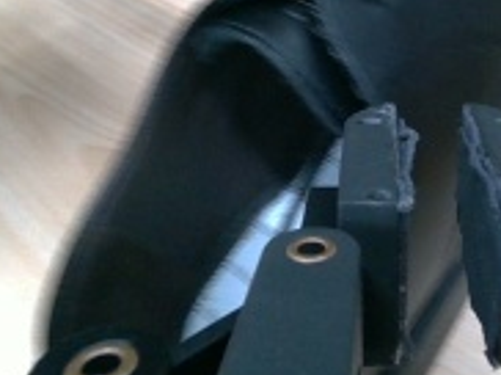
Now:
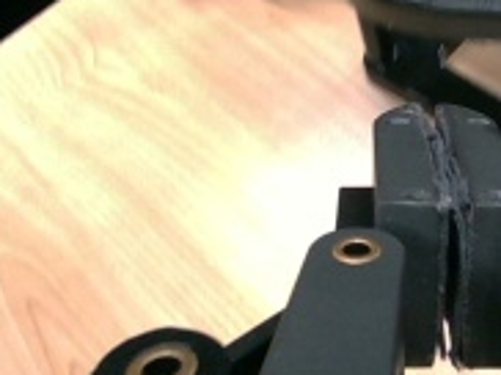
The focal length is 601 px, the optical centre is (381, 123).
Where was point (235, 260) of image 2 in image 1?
out of view
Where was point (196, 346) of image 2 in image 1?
on the gripper
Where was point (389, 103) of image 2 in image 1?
out of view
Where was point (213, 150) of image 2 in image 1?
out of view
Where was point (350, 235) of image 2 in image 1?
on the gripper
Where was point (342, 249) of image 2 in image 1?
on the gripper
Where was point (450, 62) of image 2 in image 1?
out of view
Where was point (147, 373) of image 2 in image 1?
on the gripper
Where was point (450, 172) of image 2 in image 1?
on the gripper
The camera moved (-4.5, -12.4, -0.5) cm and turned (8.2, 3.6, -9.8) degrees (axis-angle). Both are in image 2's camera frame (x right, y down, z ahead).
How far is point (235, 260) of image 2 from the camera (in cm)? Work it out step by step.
In image 1: out of view, so can't triangulate
Depth by eye ≈ 31.6 cm
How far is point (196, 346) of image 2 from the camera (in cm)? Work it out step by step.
In image 1: it moves with the camera, so can't triangulate
Depth by eye ≈ 5.8 cm
